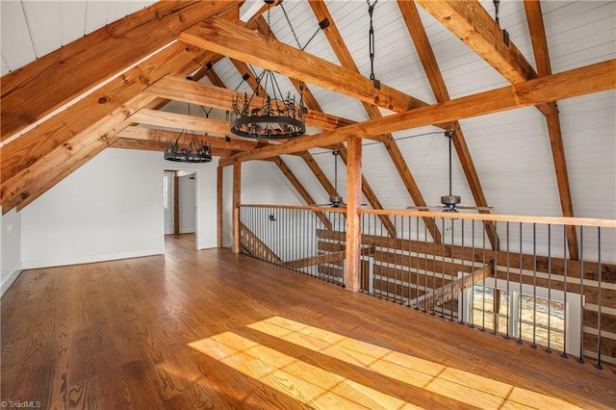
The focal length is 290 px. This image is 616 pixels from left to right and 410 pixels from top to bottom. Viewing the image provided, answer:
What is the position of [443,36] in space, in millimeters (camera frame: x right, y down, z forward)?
(1610, -2012, 3408)

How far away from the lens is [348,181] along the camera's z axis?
4.00m

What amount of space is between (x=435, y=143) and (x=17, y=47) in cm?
502

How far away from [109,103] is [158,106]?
3831 mm

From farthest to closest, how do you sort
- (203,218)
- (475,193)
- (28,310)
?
1. (203,218)
2. (475,193)
3. (28,310)

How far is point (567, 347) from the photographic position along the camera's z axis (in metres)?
5.24

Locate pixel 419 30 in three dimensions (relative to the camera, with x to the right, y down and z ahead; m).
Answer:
(1.30, -2.04, 3.34)

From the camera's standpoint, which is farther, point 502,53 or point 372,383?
point 502,53

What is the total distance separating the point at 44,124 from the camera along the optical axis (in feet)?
6.04

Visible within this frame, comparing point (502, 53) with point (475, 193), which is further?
point (475, 193)

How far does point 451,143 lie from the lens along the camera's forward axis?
15.3 feet

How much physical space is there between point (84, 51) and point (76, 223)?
5852 mm

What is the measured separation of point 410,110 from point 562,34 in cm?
156

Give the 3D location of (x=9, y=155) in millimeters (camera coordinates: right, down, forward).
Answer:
(-1574, -261, 1508)

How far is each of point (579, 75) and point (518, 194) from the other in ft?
9.43

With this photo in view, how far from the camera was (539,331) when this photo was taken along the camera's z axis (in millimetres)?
6074

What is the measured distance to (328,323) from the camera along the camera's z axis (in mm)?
2801

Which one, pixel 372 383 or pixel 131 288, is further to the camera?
pixel 131 288

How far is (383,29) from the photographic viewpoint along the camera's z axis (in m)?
3.68

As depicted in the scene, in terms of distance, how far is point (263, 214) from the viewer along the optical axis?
27.1 feet

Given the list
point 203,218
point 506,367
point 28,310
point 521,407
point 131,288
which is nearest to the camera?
point 521,407

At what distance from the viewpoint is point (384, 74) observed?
4.25 meters

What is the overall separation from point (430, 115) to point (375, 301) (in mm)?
2297
